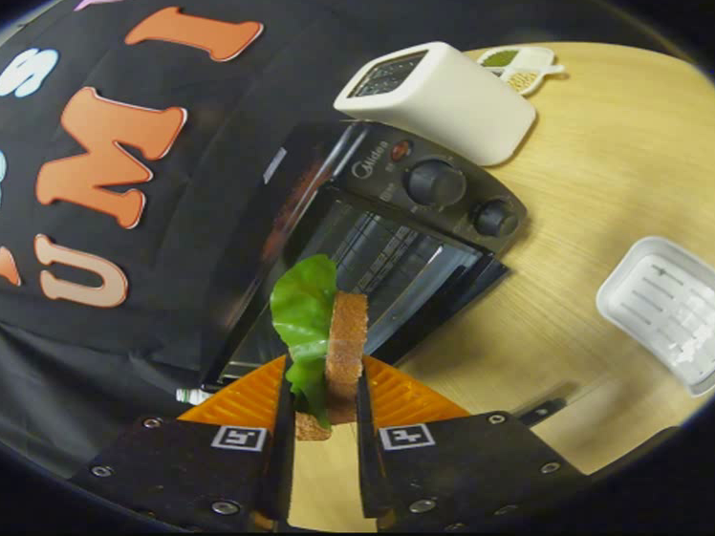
What's the camera's distance to the white pop-up toaster seen at <441, 99> in inches? Just the number.

9.2

please estimate depth for the sandwich seen at <343, 346>
I need it in inches. Just the number.

5.0

please estimate depth for the surface at <96, 289>
I need it in inches. Just the number.

24.2

Quick one: depth of the surface at <99, 347> in inches? Just the number.

28.0

